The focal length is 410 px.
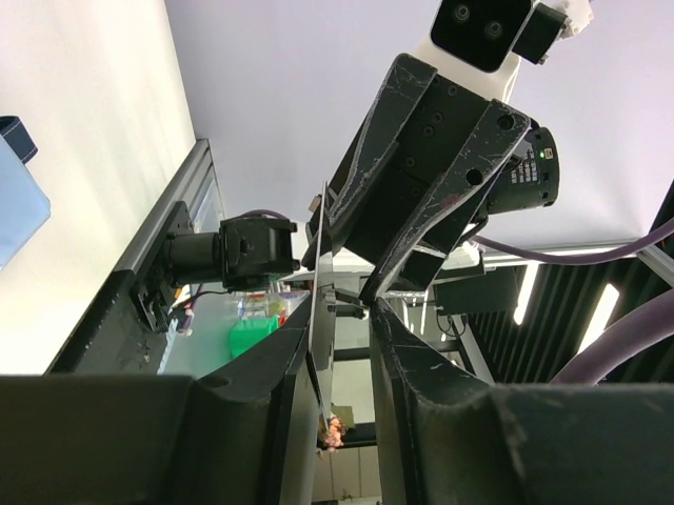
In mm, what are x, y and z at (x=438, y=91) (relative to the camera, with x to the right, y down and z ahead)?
(49, -82, 207)

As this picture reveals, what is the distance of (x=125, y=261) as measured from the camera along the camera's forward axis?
409 mm

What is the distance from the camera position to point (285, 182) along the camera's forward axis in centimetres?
79.1

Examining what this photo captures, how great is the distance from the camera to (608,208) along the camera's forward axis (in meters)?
0.86

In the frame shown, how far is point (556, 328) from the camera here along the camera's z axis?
336.7 cm

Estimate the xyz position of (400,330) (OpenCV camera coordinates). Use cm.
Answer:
(1.5, 2.0, 10.6)

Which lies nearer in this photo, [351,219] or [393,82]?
[351,219]

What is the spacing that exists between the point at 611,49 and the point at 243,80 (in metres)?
0.61

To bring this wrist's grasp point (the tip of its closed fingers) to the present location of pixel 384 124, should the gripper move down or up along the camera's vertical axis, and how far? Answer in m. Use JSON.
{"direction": "up", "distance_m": 0.079}

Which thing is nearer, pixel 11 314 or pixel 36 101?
pixel 11 314

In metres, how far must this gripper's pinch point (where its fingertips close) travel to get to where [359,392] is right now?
4.87

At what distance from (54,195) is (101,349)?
0.441 feet

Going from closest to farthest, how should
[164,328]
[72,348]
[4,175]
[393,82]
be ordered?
[393,82] → [4,175] → [72,348] → [164,328]

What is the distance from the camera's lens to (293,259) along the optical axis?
1.613 ft

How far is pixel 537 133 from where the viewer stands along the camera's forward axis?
27.4 centimetres

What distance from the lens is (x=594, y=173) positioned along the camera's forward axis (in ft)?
2.65

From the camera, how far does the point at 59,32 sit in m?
0.32

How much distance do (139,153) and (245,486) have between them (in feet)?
1.56

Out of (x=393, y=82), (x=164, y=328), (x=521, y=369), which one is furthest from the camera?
(x=521, y=369)

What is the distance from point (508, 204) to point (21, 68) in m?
0.34

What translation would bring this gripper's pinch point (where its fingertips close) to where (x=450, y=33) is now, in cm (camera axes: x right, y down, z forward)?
(5.4, -13.2, 6.0)

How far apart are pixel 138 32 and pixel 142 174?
167mm

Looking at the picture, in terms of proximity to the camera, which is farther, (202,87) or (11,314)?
(202,87)

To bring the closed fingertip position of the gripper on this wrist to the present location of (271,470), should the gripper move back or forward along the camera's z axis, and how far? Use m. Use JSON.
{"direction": "back", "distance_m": 0.088}

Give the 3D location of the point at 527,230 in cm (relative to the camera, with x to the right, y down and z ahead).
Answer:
(39.8, -4.8, 88.3)

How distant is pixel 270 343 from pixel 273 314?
82.7 centimetres

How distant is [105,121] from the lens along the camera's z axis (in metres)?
0.38
